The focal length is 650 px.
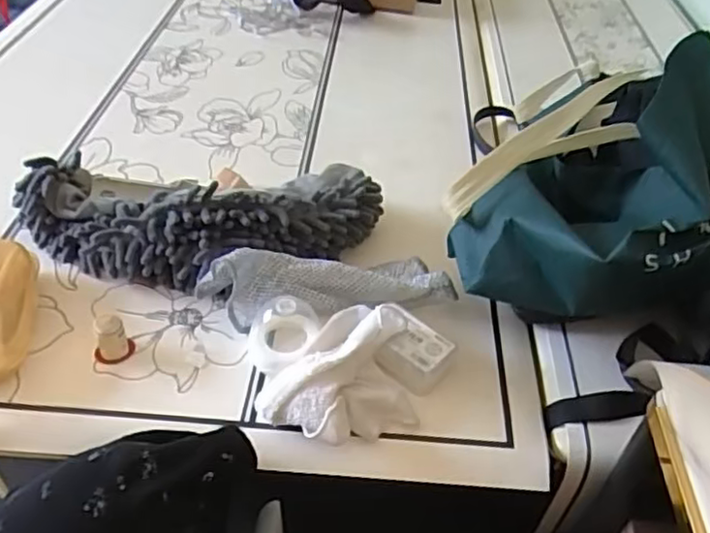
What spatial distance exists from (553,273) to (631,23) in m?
0.930

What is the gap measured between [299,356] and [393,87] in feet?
1.813

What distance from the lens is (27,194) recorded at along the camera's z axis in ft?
1.979

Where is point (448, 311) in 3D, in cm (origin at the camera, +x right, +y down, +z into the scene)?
(8.5, 4.1, 58.0)

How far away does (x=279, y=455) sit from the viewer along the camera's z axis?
48.3 centimetres

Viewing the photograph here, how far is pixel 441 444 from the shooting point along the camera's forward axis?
0.489 meters

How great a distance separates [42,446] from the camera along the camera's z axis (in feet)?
1.575

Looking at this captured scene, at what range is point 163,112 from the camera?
2.667 ft

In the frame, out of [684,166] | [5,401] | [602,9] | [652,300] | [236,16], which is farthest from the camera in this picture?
[602,9]

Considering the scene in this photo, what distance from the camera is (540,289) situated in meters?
0.502

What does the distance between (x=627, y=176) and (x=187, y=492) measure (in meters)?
0.415

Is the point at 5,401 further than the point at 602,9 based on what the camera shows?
No

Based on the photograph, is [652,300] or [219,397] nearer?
[219,397]

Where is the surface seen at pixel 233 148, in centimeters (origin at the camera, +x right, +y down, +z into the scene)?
(-14.2, -13.8, 77.1)

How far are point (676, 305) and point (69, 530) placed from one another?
0.485 metres

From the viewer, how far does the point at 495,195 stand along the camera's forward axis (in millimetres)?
521

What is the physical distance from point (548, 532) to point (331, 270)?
0.993 feet

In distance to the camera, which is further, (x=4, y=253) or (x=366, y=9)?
(x=366, y=9)

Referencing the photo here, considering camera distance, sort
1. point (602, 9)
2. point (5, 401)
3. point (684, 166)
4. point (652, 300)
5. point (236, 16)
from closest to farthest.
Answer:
point (684, 166) → point (5, 401) → point (652, 300) → point (236, 16) → point (602, 9)

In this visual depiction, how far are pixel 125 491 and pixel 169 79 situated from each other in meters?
0.640

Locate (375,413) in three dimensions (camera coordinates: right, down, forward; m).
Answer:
(0.016, 0.110, 0.486)

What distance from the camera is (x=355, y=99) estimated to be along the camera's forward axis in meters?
0.871

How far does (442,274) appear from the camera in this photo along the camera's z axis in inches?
22.54
